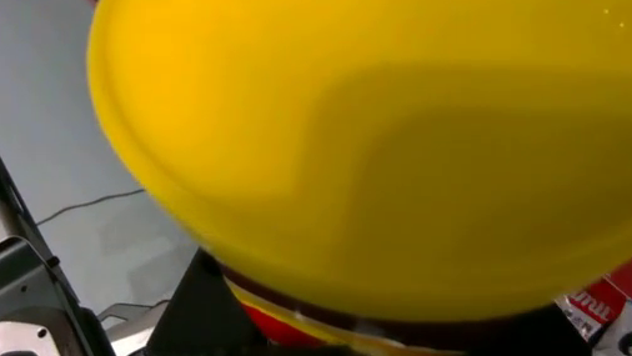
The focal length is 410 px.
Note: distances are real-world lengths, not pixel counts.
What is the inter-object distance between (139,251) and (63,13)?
1.040 m

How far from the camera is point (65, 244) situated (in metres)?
1.266

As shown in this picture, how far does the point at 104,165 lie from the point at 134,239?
0.282m

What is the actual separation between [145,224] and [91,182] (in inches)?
9.53

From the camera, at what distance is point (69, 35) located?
5.060 feet

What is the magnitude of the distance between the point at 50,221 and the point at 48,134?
1.038 feet

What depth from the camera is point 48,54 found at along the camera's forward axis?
1.516m

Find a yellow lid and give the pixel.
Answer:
[412,119]

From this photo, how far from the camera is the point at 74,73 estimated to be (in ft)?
4.855

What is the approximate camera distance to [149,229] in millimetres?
1265

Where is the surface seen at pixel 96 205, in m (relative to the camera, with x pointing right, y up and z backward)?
(-0.697, -0.088, -1.304)

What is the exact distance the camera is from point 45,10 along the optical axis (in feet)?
5.217

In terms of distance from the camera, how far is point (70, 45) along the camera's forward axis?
5.003 ft

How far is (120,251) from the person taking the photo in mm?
1245

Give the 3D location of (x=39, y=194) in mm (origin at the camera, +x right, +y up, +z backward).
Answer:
(-897, -53, -1324)
